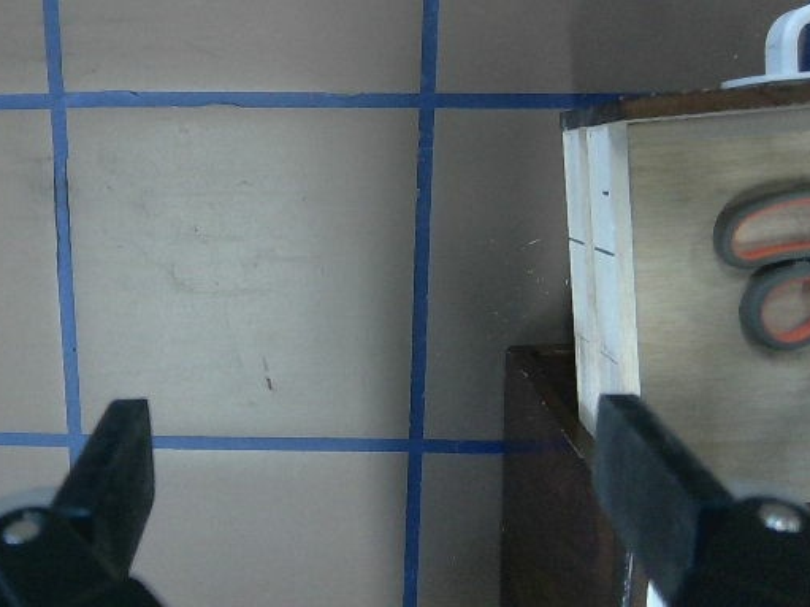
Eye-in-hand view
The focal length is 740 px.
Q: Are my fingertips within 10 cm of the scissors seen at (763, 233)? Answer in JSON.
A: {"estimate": false}
